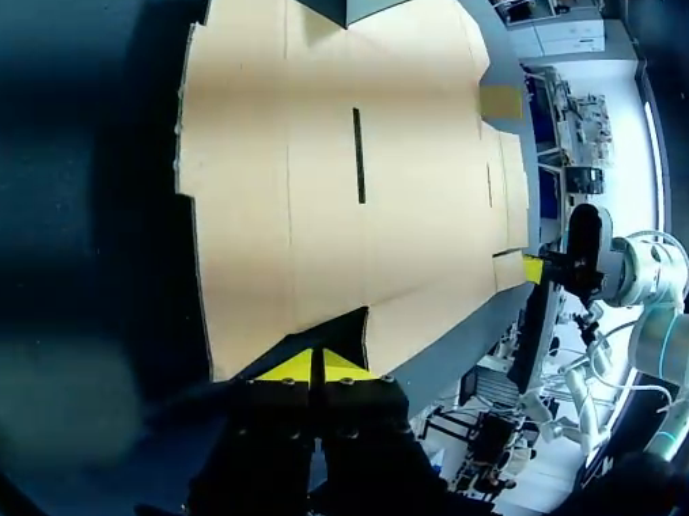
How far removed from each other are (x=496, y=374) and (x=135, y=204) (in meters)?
1.983

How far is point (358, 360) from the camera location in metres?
0.130

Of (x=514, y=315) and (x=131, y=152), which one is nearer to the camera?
(x=131, y=152)

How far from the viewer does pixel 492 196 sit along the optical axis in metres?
0.256

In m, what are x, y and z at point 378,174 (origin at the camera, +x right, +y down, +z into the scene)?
(0.016, -0.039, 0.131)

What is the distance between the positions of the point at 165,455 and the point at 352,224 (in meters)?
0.122

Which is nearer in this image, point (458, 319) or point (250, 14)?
point (250, 14)

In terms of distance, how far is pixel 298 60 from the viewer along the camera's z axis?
94mm

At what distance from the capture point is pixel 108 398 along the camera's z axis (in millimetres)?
59

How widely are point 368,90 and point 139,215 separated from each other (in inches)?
4.56

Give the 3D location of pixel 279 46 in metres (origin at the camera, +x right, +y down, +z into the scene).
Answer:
(-0.023, -0.082, 0.087)

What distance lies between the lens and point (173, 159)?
0.070m

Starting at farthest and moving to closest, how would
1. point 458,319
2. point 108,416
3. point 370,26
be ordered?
point 458,319, point 370,26, point 108,416

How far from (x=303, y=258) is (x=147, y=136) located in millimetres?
68

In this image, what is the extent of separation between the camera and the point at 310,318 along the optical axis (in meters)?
0.109

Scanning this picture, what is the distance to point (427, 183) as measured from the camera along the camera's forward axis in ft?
0.530

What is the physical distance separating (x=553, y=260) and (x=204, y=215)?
361 mm

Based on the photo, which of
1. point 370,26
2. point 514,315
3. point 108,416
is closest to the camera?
point 108,416

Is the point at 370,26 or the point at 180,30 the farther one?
the point at 370,26

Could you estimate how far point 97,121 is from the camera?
0.051 m

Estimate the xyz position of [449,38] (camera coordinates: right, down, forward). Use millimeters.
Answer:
(101, -196, 191)

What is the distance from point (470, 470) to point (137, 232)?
596.8cm

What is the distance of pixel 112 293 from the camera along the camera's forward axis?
6.1 centimetres
